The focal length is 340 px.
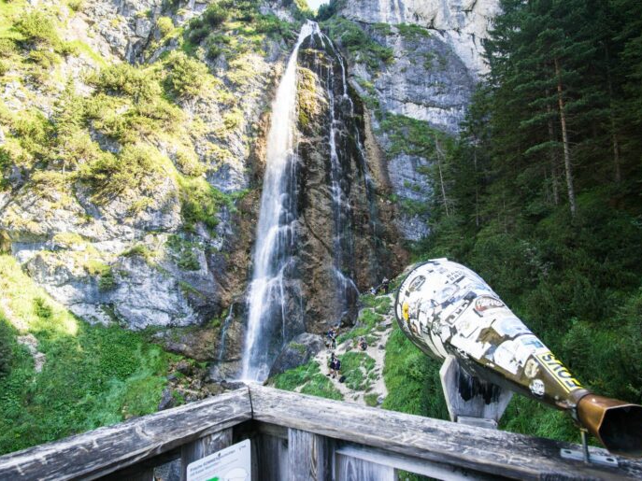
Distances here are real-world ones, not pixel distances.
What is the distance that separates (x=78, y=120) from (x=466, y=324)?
2360 centimetres

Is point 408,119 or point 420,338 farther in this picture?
point 408,119

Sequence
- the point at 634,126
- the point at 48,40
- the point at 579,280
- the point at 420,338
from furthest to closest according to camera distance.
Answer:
the point at 48,40, the point at 634,126, the point at 579,280, the point at 420,338

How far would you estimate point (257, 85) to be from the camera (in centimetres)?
2565

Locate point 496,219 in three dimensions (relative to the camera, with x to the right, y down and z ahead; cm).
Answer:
(880, -108, 1717)

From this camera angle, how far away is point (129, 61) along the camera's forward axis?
28.0 meters

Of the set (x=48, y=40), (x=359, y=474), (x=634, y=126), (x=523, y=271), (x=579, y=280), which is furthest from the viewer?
(x=48, y=40)

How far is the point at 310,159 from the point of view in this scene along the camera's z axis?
78.8ft

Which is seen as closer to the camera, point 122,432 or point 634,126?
point 122,432

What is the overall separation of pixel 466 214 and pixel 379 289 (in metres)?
7.21

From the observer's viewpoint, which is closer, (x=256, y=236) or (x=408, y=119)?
(x=256, y=236)

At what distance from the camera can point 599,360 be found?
5813 millimetres

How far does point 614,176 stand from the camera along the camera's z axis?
1310 centimetres

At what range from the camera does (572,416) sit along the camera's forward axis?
1673 mm

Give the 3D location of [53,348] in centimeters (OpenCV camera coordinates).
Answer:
(-1163, 471, 1439)

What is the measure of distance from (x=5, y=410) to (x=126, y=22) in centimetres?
3041

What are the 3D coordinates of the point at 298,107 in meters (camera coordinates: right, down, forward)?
(-1.69, -9.87, 25.06)

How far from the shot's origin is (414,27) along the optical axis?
123 ft

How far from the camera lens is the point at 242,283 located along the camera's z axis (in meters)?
20.4

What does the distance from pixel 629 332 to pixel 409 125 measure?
93.6ft

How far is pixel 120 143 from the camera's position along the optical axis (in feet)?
65.5

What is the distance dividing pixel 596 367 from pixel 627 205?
8805mm

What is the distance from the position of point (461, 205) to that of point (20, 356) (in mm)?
23875
